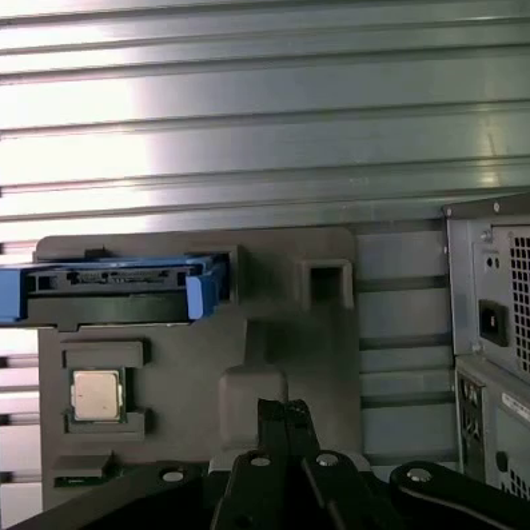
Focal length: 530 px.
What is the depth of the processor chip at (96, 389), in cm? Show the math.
Real size ≈ 3.3 cm
Opposite edges: (96, 370), (96, 421)
Size in pixels = 421 - 370 = 51 px
Distance = focal length × real size / size in pixels = 530 × 3.3 / 51 = 34.3 cm
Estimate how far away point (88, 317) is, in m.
0.210
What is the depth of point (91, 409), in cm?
34.4
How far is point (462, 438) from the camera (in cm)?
34.2
